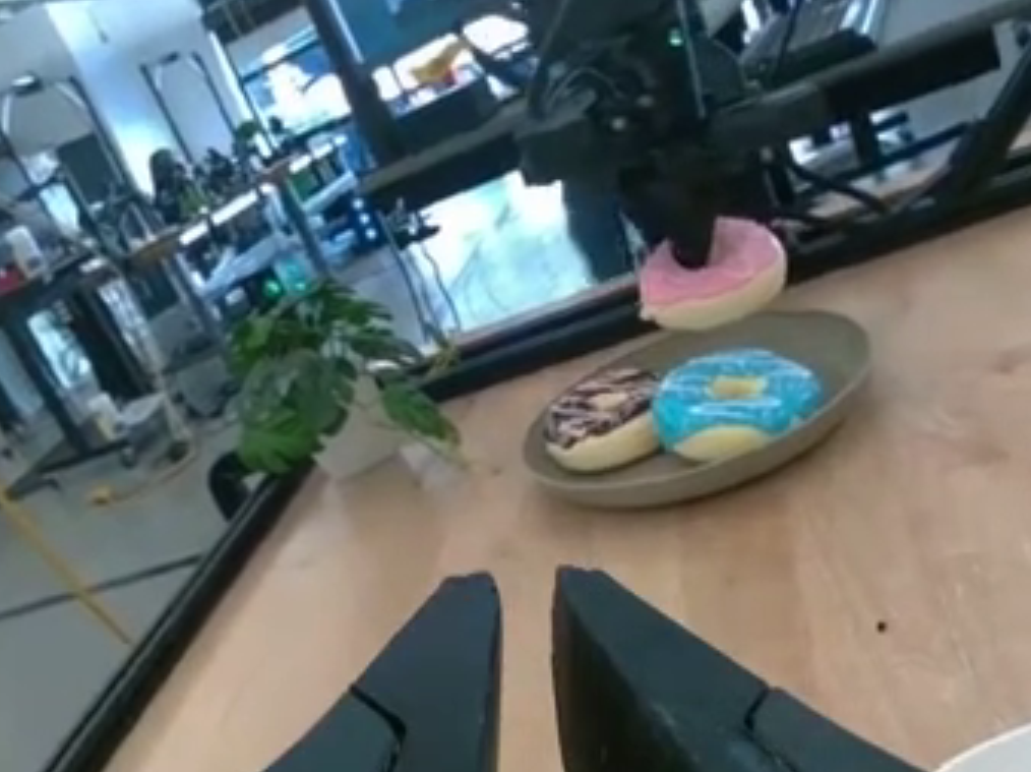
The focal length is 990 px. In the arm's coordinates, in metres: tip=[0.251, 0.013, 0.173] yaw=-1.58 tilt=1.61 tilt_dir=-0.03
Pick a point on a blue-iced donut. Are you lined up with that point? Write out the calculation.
Blue-iced donut: pixel (736, 398)
Where the gripper would land if it went straight down: below the image
Offset right in the image ≈ 0.100 m
Offset up in the image ≈ 0.376 m
Image right, in the arm's axes = (cos(yaw), sin(yaw)) = (cos(-1.58), sin(-1.58)) = (-0.009, -1.000)
Image up, in the arm's axes = (-sin(yaw), cos(yaw)) = (1.000, -0.009)
Move = offset right × image right + offset up × image up = 0.100 × (-0.009, -1.000) + 0.376 × (1.000, -0.009) = (0.375, -0.103) m
Target = tip + move = (0.251, 0.013) + (0.375, -0.103) = (0.626, -0.090) m
Length of the move = √(0.375² + (-0.103)²) = 0.389 m
Lined up (within 0.02 m)? 0.389 ≥ 0.02, so no
